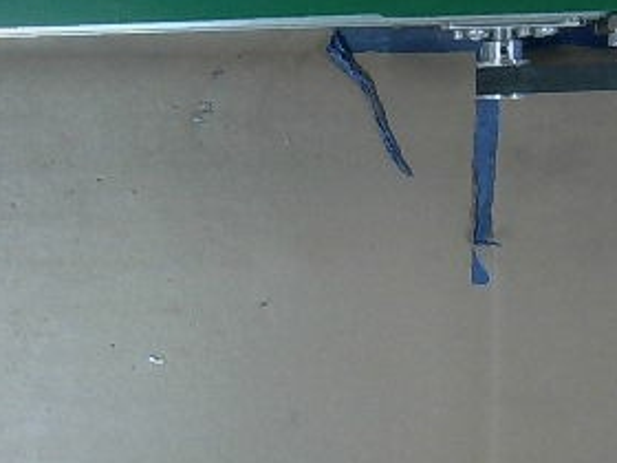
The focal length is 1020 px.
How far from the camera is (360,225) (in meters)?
0.433

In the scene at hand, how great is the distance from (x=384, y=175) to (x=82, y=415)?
0.169 meters

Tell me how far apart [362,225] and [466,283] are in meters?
0.050

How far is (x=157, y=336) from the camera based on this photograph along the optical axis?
0.447 meters

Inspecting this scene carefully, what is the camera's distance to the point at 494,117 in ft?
1.386

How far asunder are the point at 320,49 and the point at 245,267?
97 millimetres

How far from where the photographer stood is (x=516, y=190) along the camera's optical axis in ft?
1.398

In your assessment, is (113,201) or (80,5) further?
(113,201)

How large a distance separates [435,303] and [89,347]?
151 millimetres

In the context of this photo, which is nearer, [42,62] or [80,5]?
[80,5]

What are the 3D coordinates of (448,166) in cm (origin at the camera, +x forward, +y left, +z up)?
(42.7, -5.9, 2.7)

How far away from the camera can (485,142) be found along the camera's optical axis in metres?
0.424

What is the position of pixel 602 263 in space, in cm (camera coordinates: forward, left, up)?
(42.7, -12.5, -1.3)

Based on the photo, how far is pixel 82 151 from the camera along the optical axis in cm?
43.8

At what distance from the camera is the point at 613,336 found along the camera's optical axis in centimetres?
43.1

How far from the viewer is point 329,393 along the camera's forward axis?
0.444 meters

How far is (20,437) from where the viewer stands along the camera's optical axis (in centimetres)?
45.8

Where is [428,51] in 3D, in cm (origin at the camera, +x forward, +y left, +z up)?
(42.1, -4.9, 7.4)

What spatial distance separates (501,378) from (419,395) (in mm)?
36

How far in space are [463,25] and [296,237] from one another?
122 mm
